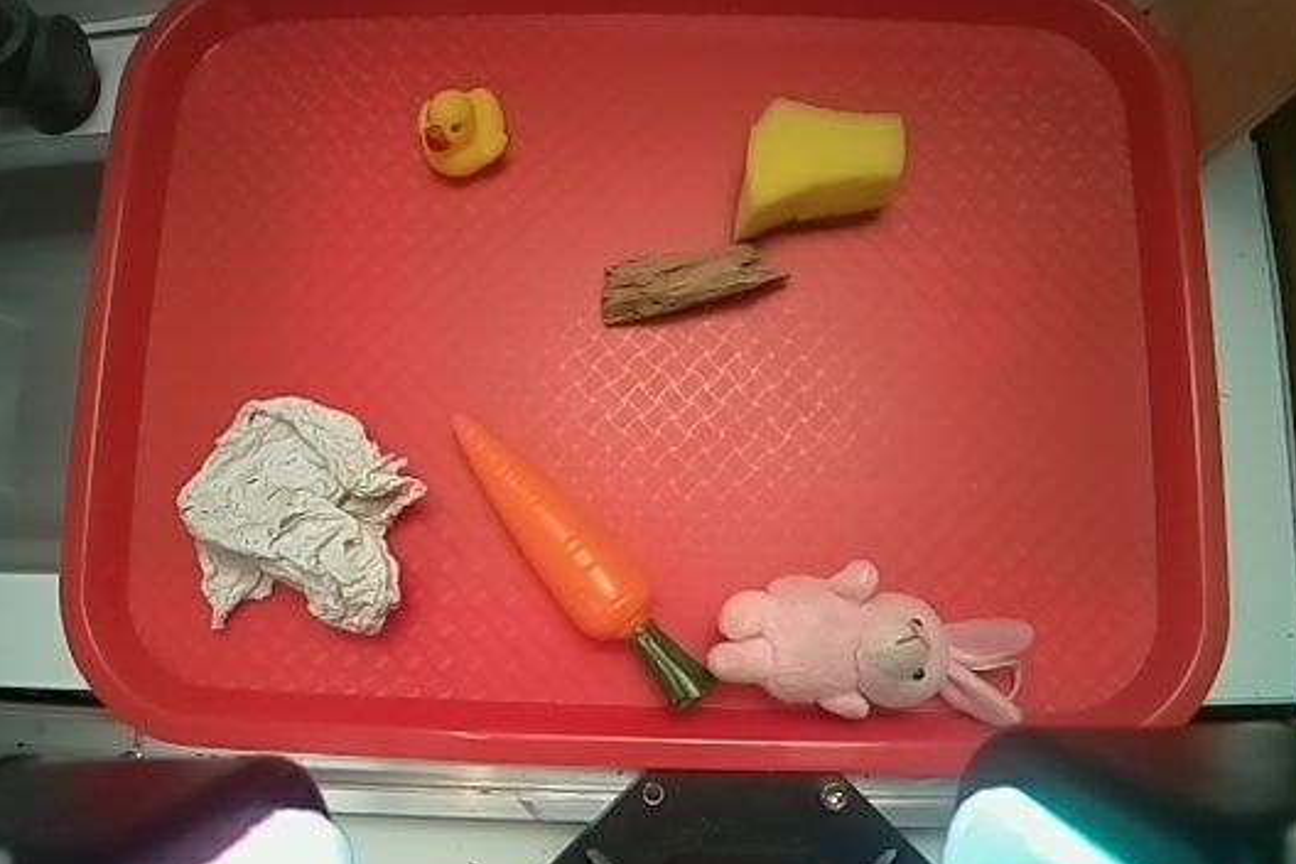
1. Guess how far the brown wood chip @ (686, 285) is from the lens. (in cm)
About 28.9 cm.
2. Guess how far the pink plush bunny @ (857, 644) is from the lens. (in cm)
About 25.9 cm.
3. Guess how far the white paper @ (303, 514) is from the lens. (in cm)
About 27.2 cm.
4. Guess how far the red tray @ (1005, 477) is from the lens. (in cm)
About 28.6 cm.
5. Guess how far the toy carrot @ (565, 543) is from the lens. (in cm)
About 27.0 cm.
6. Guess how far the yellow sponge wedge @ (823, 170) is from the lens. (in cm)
About 28.1 cm.
